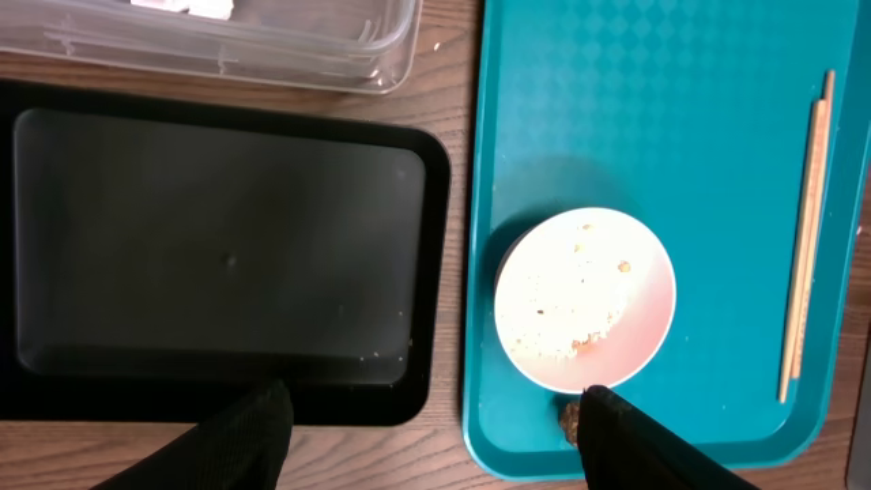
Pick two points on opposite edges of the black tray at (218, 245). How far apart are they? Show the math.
Physical size ≈ 19.2 cm
Edge pixels: (220, 404), (224, 108)
Size in pixels = √((224 - 220)² + (404 - 108)²) = 296 px
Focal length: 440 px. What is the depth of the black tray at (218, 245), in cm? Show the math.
Distance = focal length × physical size / size in pixels = 440 × 19.2 / 296 = 28.5 cm
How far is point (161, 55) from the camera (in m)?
0.263
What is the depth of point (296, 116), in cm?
26.8
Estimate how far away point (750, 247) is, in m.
0.342
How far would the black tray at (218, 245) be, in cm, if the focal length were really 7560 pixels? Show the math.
Distance = focal length × physical size / size in pixels = 7560 × 19.2 / 296 = 490.4 cm
